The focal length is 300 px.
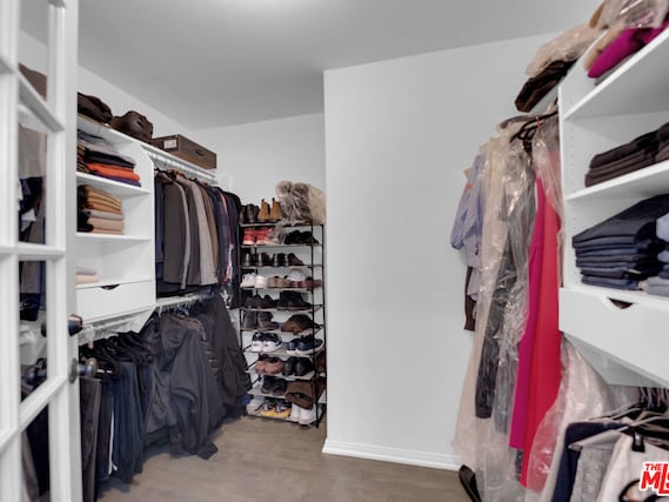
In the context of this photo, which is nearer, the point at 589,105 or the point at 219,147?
the point at 589,105

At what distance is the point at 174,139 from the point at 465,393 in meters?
2.38

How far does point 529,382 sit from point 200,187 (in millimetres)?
2159

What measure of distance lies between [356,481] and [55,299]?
65.9 inches

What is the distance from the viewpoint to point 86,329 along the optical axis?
1484mm

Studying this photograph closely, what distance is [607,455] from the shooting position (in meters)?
0.83

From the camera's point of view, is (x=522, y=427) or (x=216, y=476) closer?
(x=522, y=427)

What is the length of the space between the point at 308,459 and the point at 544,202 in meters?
1.81

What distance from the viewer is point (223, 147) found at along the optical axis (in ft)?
8.82

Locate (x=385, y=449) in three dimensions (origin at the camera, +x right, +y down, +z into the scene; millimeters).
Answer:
(295, 1189, 1832)

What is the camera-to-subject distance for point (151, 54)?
1.67 metres

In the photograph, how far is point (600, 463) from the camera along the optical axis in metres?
0.82

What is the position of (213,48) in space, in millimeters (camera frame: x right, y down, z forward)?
(-678, -1123, 1652)

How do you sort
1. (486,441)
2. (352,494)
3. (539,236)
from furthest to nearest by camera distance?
(352,494), (486,441), (539,236)

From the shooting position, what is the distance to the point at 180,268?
6.11 feet

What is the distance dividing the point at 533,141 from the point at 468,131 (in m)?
0.60

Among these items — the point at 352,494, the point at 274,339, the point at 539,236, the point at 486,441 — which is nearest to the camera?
the point at 539,236

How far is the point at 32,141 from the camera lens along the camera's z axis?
60 centimetres

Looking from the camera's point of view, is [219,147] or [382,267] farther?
[219,147]

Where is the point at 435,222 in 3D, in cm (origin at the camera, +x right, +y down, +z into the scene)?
(58, -16, 180)

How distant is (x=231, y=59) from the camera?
1754mm

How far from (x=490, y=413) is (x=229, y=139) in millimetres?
2690

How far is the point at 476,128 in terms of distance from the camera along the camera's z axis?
1.75 m
